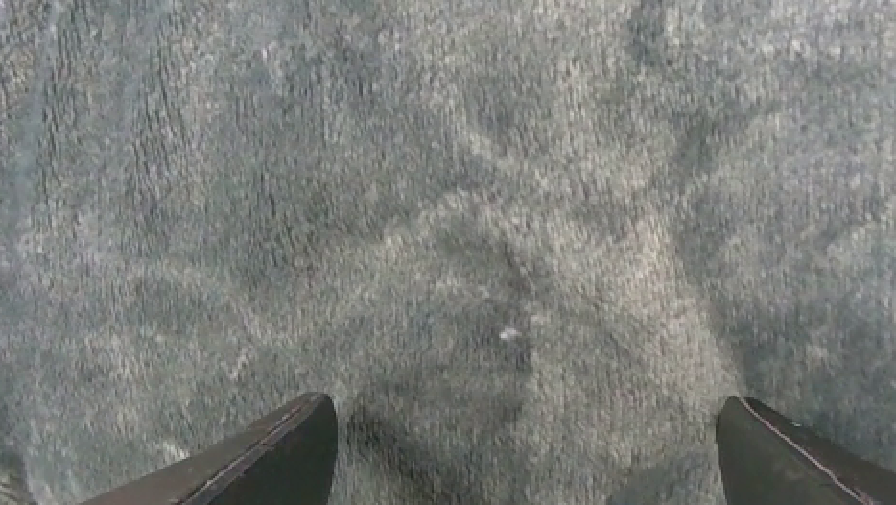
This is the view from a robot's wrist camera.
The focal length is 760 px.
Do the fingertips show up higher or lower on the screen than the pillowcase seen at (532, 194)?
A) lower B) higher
A) lower
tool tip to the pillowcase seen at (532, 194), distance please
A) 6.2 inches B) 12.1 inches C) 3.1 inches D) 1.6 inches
D) 1.6 inches
